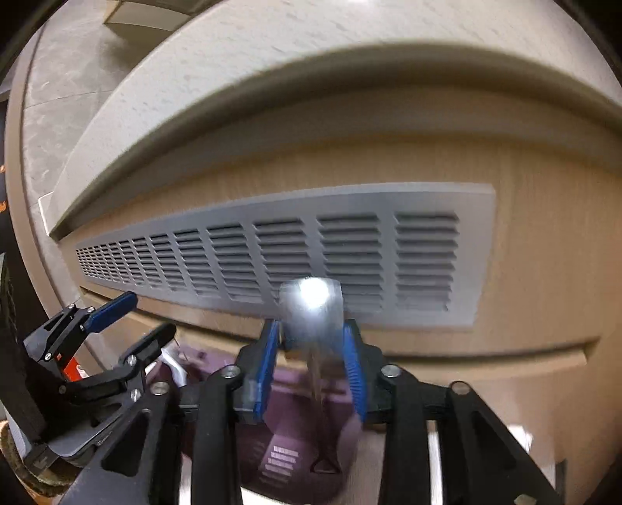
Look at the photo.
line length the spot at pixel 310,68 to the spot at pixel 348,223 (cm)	7.2
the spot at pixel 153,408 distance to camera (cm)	5.1
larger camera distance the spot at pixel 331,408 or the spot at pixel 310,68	spot at pixel 331,408
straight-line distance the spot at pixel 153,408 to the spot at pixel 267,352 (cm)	4.9
